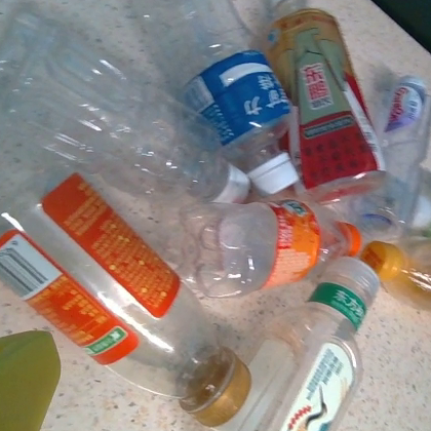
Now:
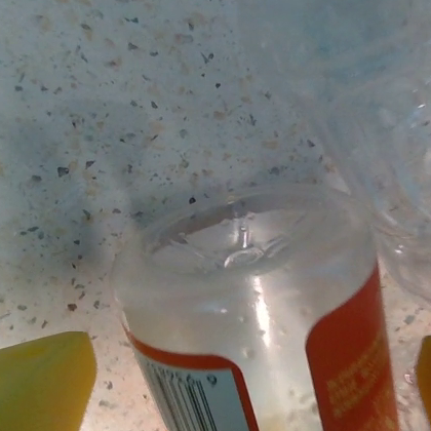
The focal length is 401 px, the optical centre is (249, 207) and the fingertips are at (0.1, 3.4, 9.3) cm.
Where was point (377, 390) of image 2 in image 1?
[100, 223]
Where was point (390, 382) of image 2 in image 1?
[116, 221]
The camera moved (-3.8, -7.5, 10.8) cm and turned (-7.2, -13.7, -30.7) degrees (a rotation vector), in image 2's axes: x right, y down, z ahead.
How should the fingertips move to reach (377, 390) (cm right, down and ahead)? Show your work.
Same point in image 1: (100, 223)
Lens distortion: small
With the camera's turn undone = (100, 223) rotated by (7.2, 13.7, 30.7) degrees = (222, 124)
Parallax in y = 124 - 390 = -266 px
Pixels from centre = 124 - 207 = -83 px
Depth = (focal length · move down - pixels from centre · move ahead) / parallax = (401 · (-7.5) - (-83) · 10.8) / (-266) = (-3007.5 - (-896.4)) / (-266) = -2111.1 / (-266) = 7.9 cm
Right of the camera = (x - centre x) · depth / focal length = (377 - 249) · 7.9 / 401 = 2.5 cm
Down from the camera = (y - centre y) · depth / focal length = (390 - 207) · 7.9 / 401 = 3.6 cm
Offset = (right, down, depth) - fingertips = (2.5, 3.6, 7.9) - (0.1, 3.4, 9.3) = (2.4, 0.2, -1.4) cm
Is that point where the fingertips would close? maybe
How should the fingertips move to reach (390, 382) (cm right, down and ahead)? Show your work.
Same point in image 1: (116, 221)
Lens distortion: small
With the camera's turn undone = (116, 221) rotated by (7.2, 13.7, 30.7) degrees = (235, 130)
Parallax in y = 130 - 382 = -252 px
Pixels from centre = 130 - 207 = -77 px
Depth = (focal length · move down - pixels from centre · move ahead) / parallax = (401 · (-7.5) - (-77) · 10.8) / (-252) = (-3007.5 - (-831.6)) / (-252) = -2175.9 / (-252) = 8.6 cm
Right of the camera = (x - centre x) · depth / focal length = (390 - 249) · 8.6 / 401 = 3.0 cm
Down from the camera = (y - centre y) · depth / focal length = (382 - 207) · 8.6 / 401 = 3.8 cm
Offset = (right, down, depth) - fingertips = (3.0, 3.8, 8.6) - (0.1, 3.4, 9.3) = (2.9, 0.4, -0.7) cm
Is that point where the fingertips would close? maybe
